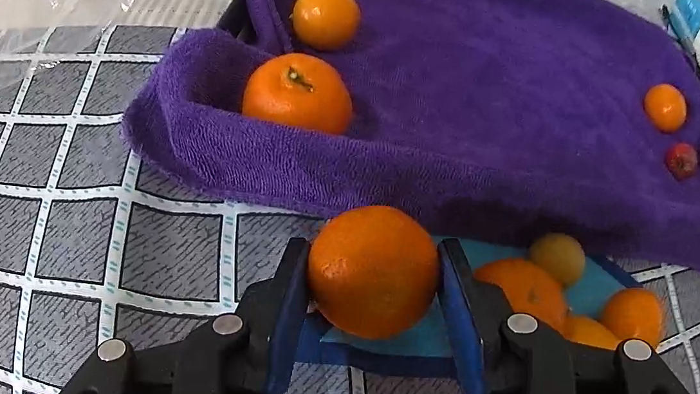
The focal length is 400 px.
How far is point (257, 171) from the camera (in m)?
0.13
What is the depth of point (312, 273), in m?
0.10
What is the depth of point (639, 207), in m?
0.14
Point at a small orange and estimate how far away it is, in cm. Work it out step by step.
Position in the image: (295, 89)
Edges: (248, 80), (351, 100)
Size in pixels = sqrt((351 - 248)**2 + (100 - 80)**2) = 105 px
Physical size ~ 3.8 cm
Depth = focal length * physical size / size in pixels = 400 * 3.8 / 105 = 14.5 cm
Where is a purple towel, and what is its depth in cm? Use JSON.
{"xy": [495, 83], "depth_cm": 21.2}
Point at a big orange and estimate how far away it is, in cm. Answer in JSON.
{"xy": [531, 290], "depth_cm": 11.4}
